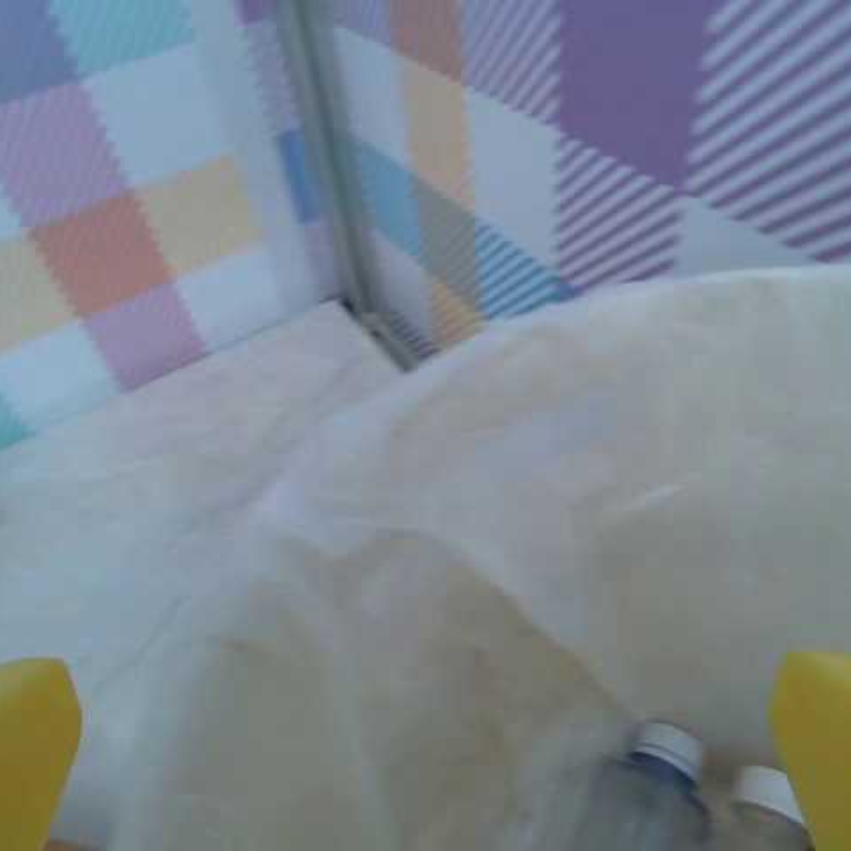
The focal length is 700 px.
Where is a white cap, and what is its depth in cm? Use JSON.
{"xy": [660, 740], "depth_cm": 31.3}
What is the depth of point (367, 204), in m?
0.636
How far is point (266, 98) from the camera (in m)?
0.573
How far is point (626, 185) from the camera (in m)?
0.328
